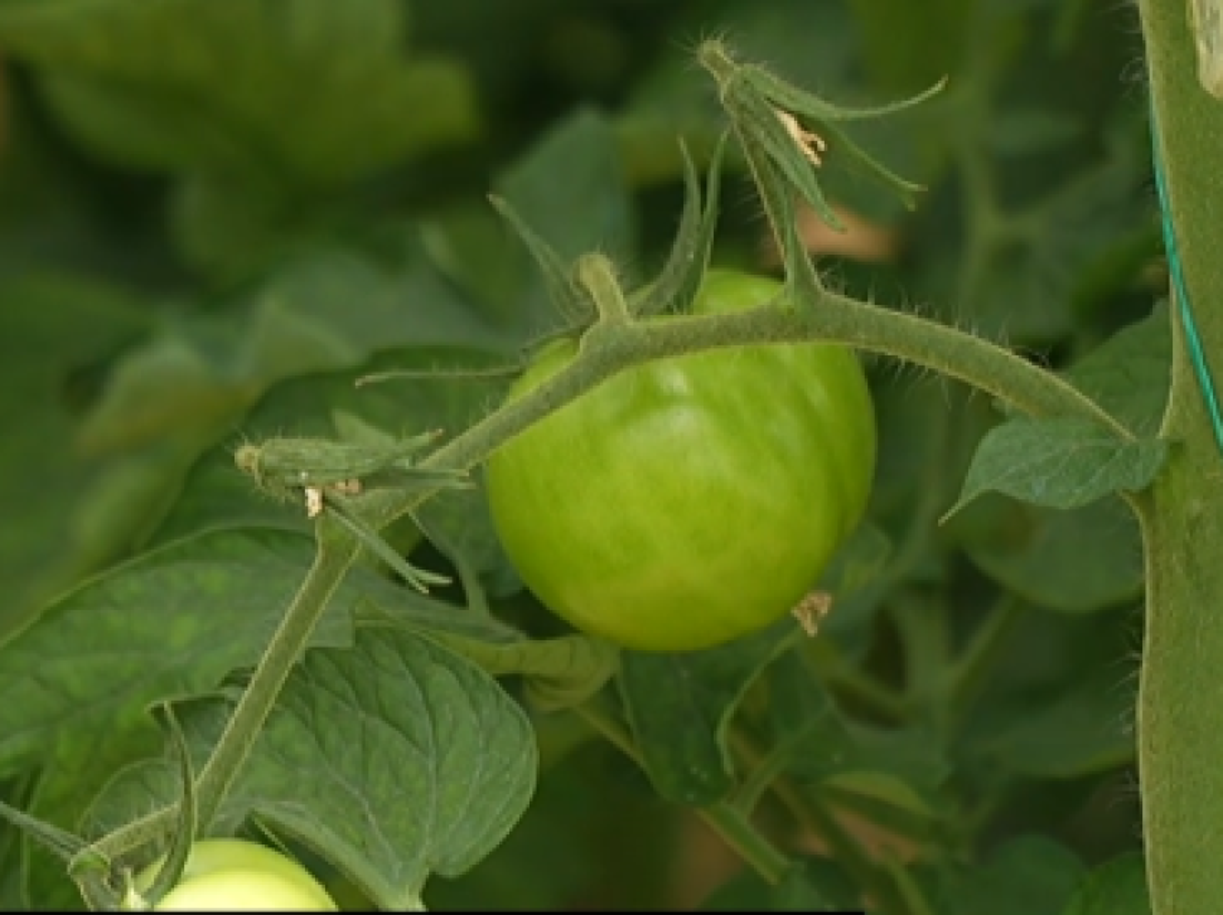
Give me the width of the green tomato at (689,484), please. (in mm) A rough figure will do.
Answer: 62 mm.
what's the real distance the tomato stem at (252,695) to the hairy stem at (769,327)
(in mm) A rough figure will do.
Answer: 95 mm.
